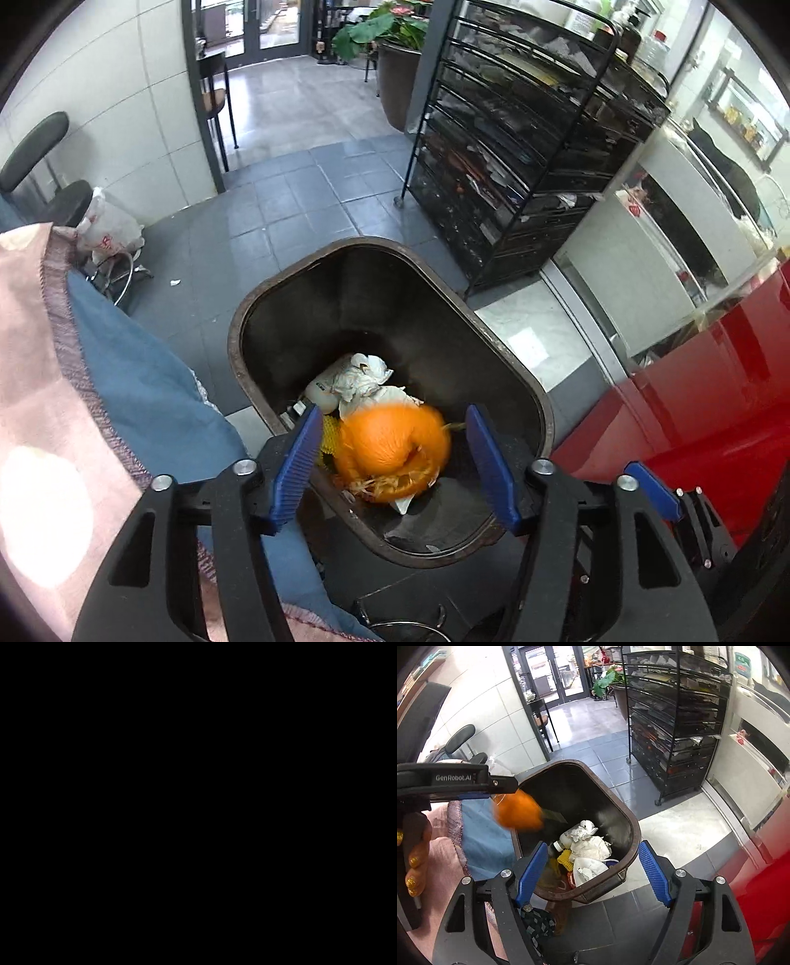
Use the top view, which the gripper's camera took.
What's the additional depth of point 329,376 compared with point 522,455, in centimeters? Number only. 40.2
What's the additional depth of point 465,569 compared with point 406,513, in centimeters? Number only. 24.2
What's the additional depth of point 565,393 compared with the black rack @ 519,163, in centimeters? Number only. 28.2
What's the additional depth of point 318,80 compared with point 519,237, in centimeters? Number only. 129.6
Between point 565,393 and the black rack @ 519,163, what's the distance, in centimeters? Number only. 69.0
